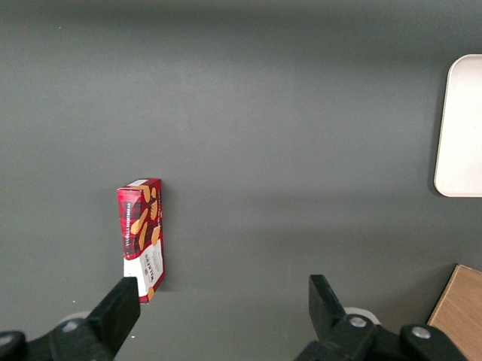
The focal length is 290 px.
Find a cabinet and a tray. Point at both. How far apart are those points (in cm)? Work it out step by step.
Cabinet: pixel (459, 312), depth ≈ 54.2 cm
Tray: pixel (459, 128), depth ≈ 54.3 cm
Offset in the image plane ≈ 34.3 cm
Depth offset = 54.3 - 54.2 = 0.1 cm
Distance = sqrt(offset in the image plane^2 + depth offset^2) = sqrt(34.3^2 + 0.1^2) = 34.3 cm
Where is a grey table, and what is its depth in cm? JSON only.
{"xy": [286, 134], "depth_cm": 54.1}
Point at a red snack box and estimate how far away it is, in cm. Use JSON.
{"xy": [142, 227], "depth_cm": 48.4}
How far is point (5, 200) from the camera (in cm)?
52.5
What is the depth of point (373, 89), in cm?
53.1
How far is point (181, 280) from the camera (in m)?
0.583
